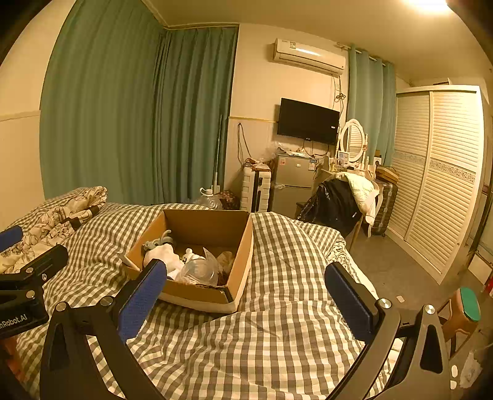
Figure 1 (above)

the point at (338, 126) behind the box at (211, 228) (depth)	4.9 feet
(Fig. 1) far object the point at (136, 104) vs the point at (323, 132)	the point at (323, 132)
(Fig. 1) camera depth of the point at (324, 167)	6.7 feet
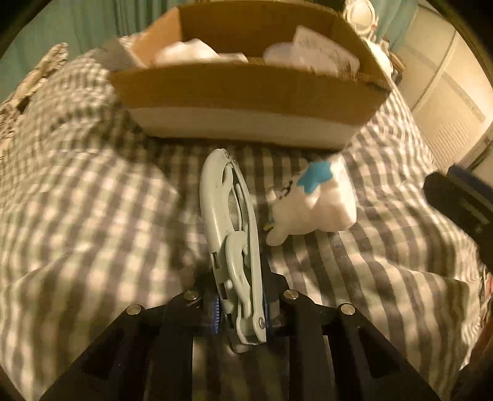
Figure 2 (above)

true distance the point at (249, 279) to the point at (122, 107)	0.7 feet
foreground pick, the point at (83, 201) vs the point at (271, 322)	the point at (271, 322)
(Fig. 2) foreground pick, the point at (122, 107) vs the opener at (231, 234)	the opener at (231, 234)
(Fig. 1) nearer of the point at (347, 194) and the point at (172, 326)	the point at (172, 326)
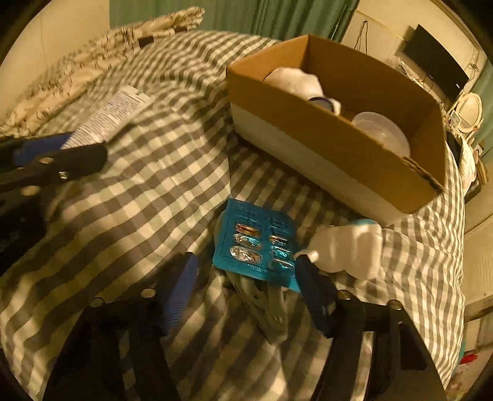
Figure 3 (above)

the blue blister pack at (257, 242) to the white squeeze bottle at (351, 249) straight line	0.2 feet
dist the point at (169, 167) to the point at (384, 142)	0.6 feet
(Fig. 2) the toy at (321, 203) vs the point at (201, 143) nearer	the toy at (321, 203)
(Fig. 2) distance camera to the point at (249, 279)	0.3 feet
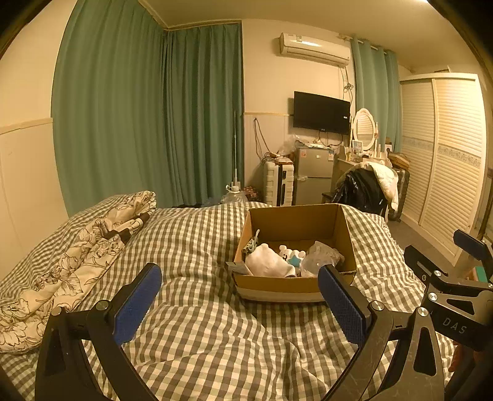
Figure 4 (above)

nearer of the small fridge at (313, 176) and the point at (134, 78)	the point at (134, 78)
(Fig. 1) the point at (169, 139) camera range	6.8 feet
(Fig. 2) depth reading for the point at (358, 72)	0.4 feet
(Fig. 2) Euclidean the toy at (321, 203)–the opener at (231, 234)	0.2 feet
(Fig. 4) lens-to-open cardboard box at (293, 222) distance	1.5 feet
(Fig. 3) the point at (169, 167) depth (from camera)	0.5 feet
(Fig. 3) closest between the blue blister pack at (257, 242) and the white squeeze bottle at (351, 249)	the white squeeze bottle
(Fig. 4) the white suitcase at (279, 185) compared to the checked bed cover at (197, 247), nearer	the checked bed cover
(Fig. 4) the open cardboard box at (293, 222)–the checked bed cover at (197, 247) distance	0.8 feet
